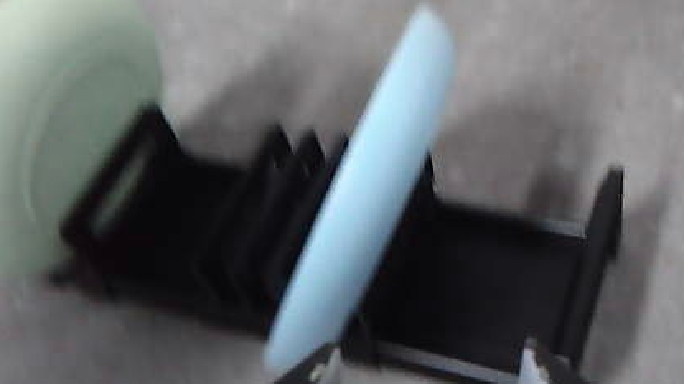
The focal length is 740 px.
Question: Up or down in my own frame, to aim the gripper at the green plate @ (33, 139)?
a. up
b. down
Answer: b.

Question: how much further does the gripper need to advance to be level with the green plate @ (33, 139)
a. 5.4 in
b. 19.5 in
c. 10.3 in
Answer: c.

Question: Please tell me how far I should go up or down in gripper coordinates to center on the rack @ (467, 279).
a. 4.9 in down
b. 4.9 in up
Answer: a.

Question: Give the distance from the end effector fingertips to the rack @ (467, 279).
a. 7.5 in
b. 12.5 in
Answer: b.

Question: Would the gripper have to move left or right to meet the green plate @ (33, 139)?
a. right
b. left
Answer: b.

